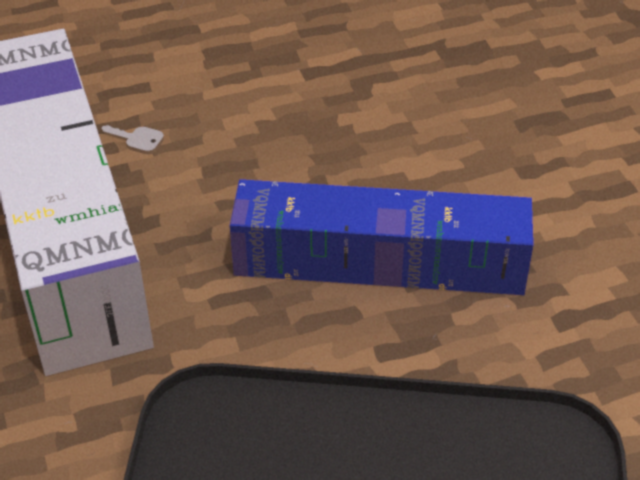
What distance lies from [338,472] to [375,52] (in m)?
0.37

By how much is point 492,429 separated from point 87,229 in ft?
0.81

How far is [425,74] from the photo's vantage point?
0.87 m

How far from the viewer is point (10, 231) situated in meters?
0.66

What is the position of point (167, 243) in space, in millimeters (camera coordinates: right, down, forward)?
(-96, 2, 756)

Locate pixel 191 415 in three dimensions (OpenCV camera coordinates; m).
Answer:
(-0.071, 0.097, 0.661)

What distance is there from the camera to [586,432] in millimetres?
652

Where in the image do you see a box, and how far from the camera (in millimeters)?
(382, 236), 698 millimeters

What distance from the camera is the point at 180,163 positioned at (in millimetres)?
807

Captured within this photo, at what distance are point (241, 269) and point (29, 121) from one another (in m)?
0.15

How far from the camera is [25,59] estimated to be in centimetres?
76.4

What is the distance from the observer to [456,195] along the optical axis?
719 mm

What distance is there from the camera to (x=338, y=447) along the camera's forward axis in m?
0.65

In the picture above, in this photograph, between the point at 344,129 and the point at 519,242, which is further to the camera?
the point at 344,129

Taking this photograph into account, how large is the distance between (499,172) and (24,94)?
311 millimetres

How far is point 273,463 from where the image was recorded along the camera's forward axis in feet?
2.10

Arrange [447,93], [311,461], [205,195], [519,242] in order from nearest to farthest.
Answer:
[311,461]
[519,242]
[205,195]
[447,93]

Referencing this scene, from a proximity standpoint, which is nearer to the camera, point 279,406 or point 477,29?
point 279,406
